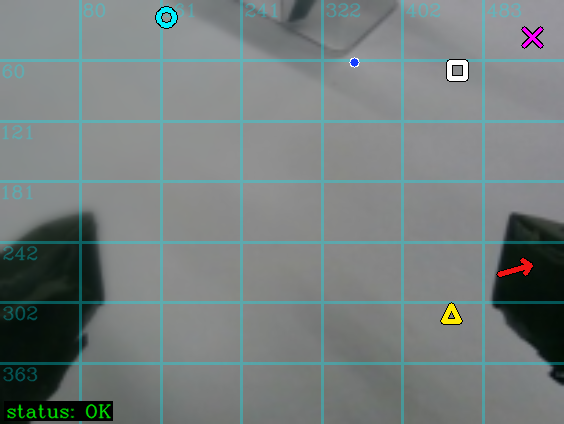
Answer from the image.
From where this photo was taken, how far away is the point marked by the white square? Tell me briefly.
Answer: Roughly 9 inches.
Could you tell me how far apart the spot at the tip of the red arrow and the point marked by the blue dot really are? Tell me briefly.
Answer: 7 inches or so.
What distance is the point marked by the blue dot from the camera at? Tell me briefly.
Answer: 9 inches, roughly.
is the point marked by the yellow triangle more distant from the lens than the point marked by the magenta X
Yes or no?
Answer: No.
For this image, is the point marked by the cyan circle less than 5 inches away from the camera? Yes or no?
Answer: No.
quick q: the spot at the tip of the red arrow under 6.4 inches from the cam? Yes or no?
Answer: Yes.
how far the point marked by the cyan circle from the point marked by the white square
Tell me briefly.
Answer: approx 7 inches
